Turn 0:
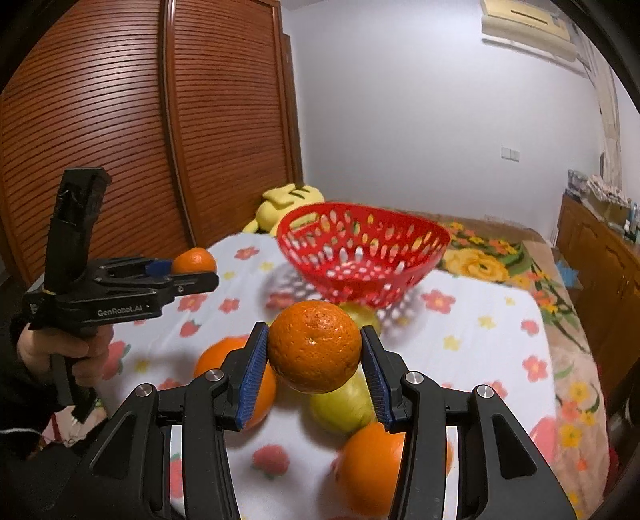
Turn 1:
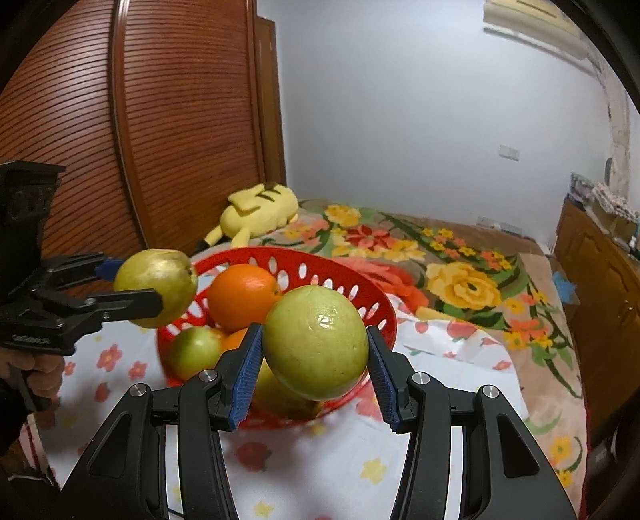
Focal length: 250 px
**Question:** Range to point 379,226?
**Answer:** 46.2 in

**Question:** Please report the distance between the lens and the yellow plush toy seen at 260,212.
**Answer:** 40.1 in

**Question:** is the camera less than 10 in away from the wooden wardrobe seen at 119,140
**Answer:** no

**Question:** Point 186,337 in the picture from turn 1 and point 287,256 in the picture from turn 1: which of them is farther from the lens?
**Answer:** point 287,256 in the picture from turn 1

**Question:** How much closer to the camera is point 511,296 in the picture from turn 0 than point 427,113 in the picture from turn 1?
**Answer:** 44.0 in

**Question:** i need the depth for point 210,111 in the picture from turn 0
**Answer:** 31.4 in

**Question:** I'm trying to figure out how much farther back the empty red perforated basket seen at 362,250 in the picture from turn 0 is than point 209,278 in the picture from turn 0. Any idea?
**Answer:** 9.2 in

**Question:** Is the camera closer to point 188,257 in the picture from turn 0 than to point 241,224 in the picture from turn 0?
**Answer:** yes

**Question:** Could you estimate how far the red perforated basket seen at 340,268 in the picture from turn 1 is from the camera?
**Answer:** 11.8 in

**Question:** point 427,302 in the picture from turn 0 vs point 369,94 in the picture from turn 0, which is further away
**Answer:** point 369,94 in the picture from turn 0

